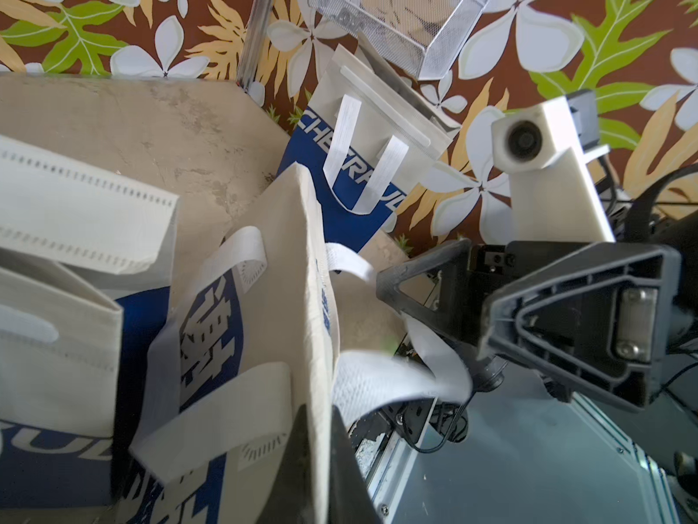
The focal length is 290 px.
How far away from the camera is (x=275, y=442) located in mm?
98

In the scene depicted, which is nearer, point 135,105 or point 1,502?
point 1,502

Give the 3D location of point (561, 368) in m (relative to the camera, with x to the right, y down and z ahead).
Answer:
(0.087, 0.041, 0.132)

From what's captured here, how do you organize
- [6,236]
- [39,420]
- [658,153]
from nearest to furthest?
[6,236] → [39,420] → [658,153]

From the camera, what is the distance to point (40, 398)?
10.6 centimetres

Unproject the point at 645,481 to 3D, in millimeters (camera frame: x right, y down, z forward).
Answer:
(586, 410, 658)

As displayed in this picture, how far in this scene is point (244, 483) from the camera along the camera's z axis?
10.4 centimetres

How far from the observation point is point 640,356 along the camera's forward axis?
134 millimetres

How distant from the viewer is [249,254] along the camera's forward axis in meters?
0.155

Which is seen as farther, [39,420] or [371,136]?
[371,136]

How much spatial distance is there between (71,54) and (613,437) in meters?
1.283

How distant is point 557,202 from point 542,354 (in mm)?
94

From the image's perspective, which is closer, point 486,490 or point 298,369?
point 298,369

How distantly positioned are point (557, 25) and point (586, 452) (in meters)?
0.703

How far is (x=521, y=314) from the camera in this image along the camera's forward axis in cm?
12.5

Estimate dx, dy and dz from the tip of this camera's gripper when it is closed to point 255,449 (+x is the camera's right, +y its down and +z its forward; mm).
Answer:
(-25, 14, 9)

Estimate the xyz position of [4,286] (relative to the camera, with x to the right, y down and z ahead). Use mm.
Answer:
(-102, 7, 76)

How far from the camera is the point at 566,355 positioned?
5.16 inches

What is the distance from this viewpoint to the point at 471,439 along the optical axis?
47.7cm

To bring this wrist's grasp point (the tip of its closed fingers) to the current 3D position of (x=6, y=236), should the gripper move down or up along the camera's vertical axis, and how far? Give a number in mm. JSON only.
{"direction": "up", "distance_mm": 55}

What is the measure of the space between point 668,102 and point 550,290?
536 millimetres

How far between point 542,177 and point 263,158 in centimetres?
55.4

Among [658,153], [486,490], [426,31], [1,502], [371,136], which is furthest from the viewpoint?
[426,31]

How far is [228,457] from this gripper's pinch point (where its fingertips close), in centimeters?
4.9

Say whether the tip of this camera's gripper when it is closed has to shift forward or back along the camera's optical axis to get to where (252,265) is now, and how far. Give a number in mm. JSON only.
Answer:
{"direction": "forward", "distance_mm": 54}

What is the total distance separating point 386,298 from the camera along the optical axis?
0.600 feet

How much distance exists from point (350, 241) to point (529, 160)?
0.313 m
